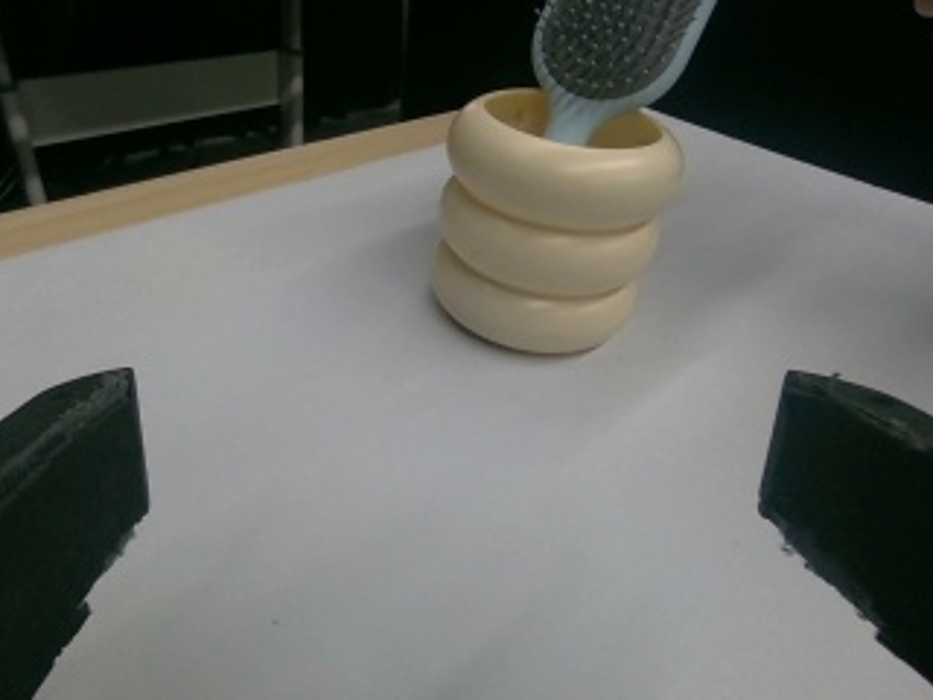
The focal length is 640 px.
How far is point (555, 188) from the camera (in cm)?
24.8
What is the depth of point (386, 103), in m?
2.442
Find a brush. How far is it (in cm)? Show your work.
Pixel: (613, 45)
Edges: (535, 72), (680, 72)
Apparent size = 680 − 535 = 145 px
Physical size ≈ 6.1 cm
Depth = focal length × physical size / apparent size = 640 × 6.1 / 145 = 26.9 cm
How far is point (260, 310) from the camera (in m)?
0.311
